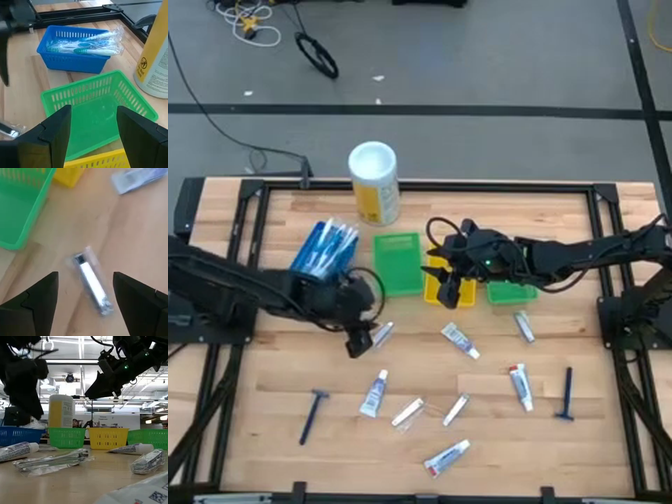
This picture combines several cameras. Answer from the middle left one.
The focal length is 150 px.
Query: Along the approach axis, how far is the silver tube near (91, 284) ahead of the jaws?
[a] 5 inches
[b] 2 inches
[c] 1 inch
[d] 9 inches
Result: b
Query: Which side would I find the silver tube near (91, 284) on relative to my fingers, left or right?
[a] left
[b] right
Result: b
